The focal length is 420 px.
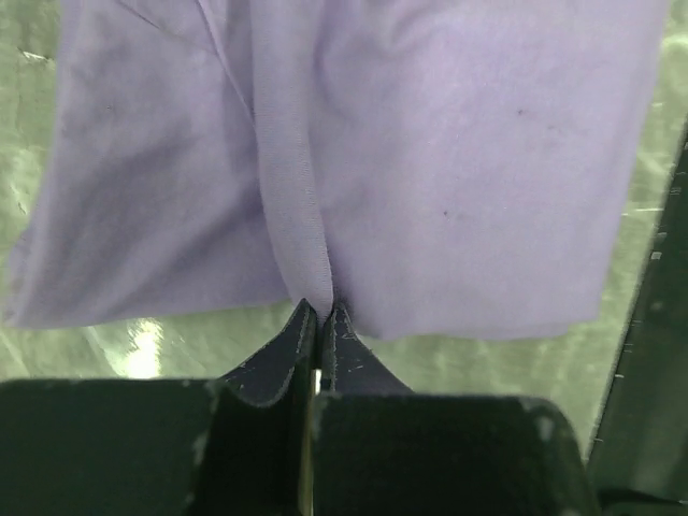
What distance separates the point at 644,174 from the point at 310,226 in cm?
19.8

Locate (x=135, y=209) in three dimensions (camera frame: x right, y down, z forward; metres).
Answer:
(-0.079, -0.020, 0.161)

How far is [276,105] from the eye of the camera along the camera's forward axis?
0.503 feet

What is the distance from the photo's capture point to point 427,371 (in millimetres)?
215

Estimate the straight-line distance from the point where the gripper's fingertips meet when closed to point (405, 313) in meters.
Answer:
0.050

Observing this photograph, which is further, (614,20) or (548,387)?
(548,387)

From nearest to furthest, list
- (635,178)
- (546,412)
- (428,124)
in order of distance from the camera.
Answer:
(546,412) → (428,124) → (635,178)

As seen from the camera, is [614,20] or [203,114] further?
[614,20]

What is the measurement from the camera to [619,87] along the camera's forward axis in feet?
0.637

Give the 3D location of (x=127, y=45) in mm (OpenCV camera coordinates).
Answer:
(-78, -78, 151)

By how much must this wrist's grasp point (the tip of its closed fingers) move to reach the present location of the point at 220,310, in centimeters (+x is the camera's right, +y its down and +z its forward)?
(-4.7, 0.4, 3.4)

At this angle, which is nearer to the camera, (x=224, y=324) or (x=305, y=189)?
(x=305, y=189)

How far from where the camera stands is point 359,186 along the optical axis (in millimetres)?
175

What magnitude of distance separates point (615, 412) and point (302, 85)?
0.257 m

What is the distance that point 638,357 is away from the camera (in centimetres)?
24.9

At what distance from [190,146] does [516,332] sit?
0.563ft

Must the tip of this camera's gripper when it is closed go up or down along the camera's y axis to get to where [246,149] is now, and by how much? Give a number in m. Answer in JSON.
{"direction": "up", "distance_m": 0.061}

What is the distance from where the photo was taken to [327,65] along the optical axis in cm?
16.4

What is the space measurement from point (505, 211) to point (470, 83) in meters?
0.059

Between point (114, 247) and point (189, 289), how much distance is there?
0.033 m

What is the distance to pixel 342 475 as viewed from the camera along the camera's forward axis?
0.030m

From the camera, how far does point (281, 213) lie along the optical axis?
0.517 ft

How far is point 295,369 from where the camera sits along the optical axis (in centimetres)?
8.6

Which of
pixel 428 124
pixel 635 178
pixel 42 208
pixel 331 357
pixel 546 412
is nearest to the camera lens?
pixel 546 412

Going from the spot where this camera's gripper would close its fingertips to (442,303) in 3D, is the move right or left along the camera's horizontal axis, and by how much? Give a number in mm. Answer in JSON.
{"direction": "right", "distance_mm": 51}

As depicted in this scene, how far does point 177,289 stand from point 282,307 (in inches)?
1.78

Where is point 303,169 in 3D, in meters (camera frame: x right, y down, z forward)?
(-0.014, -0.033, 0.154)
